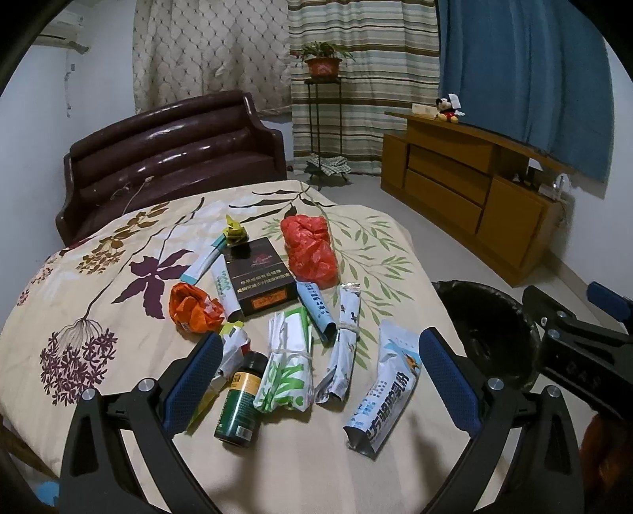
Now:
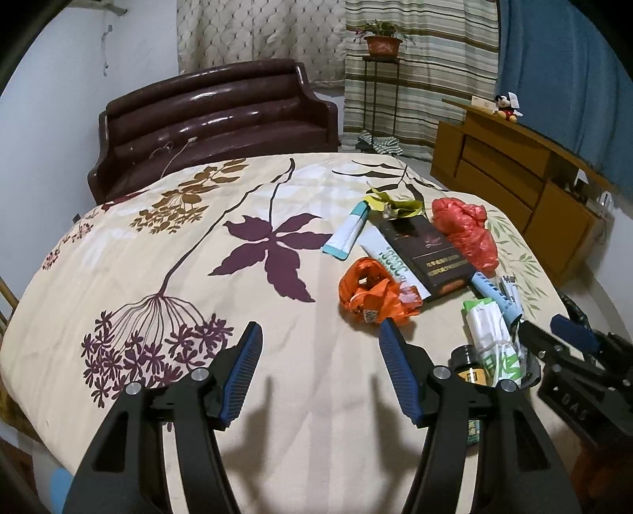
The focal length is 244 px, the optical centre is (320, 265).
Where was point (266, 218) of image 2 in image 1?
[157, 257]
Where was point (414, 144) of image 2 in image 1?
[364, 160]
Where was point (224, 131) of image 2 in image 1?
[179, 168]
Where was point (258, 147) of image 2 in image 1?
[208, 181]
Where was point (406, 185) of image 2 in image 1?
[291, 207]
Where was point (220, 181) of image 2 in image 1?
[143, 226]
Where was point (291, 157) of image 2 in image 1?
[204, 196]
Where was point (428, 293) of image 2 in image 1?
[239, 307]
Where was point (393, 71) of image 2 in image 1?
[335, 91]
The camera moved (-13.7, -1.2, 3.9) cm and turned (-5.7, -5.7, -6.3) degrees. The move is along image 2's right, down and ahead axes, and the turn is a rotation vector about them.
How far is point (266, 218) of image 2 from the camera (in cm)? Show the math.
In image 1: (157, 257)
Lens distortion: too large to triangulate
Depth ~ 26.8 cm
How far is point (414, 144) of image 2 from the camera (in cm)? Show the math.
In image 1: (364, 160)
Lens distortion: too large to triangulate
Depth ~ 193.6 cm
